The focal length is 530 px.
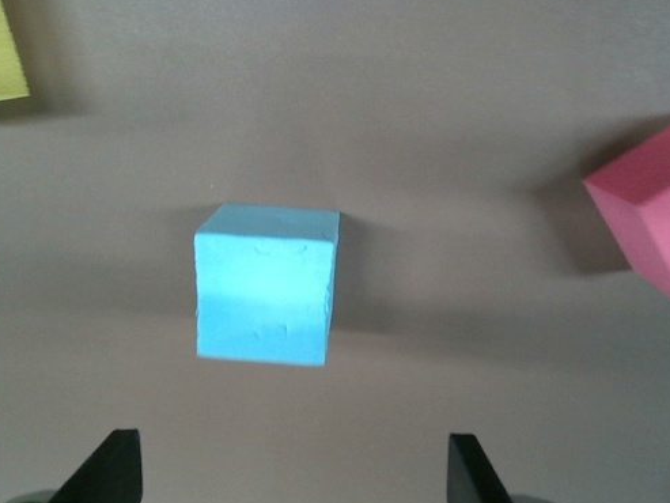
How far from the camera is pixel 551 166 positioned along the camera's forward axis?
26.6cm

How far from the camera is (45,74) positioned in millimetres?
267

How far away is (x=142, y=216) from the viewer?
0.945ft

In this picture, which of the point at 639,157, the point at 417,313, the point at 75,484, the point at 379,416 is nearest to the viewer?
the point at 75,484

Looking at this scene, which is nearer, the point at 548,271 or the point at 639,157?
the point at 639,157

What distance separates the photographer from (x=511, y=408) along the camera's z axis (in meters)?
0.31

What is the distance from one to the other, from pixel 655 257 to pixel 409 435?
0.17 m

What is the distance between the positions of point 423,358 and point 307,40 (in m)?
0.18

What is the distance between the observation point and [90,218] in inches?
11.42

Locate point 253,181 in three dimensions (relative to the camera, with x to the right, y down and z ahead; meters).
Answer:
(-0.043, -0.037, 0.278)

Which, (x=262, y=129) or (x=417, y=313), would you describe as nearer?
(x=262, y=129)

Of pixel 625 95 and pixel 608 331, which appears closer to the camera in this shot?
pixel 625 95

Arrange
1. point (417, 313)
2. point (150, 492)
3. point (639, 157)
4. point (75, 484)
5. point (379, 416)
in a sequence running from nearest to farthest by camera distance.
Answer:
point (75, 484), point (639, 157), point (417, 313), point (379, 416), point (150, 492)

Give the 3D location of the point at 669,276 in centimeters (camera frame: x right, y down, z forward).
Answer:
(14.4, 1.1, 22.5)

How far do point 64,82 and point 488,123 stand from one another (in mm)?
216

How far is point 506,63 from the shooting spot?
252 millimetres

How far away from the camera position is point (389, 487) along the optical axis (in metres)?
0.33

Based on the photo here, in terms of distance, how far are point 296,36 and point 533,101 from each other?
120mm

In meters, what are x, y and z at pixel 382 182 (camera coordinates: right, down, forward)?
(0.025, -0.036, 0.274)

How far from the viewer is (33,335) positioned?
31.5 cm

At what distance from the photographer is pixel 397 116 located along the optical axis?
10.36 inches

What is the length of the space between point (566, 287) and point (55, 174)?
0.933 feet

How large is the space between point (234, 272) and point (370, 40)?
0.13 metres
